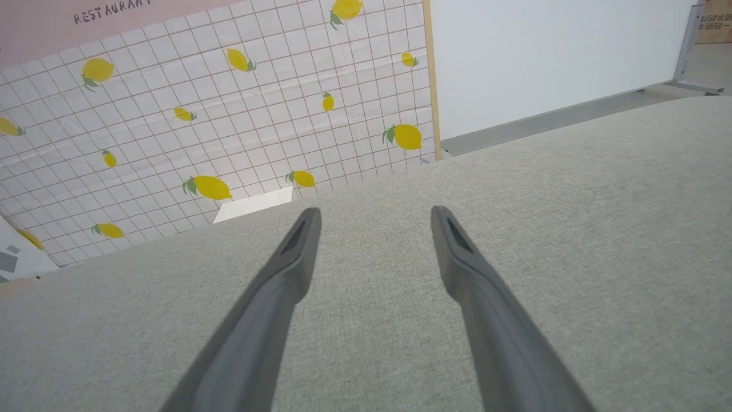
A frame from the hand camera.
From the look of it, the lemon-print wall at column 229, row 115 is 735 mm from the camera.
The spot at column 409, row 311 sits 174 mm from the camera.
The distance from the camera to the spot at column 93, row 81 comes out to 634 mm.
The spot at column 437, row 374 lies at roughly 140 mm from the camera.
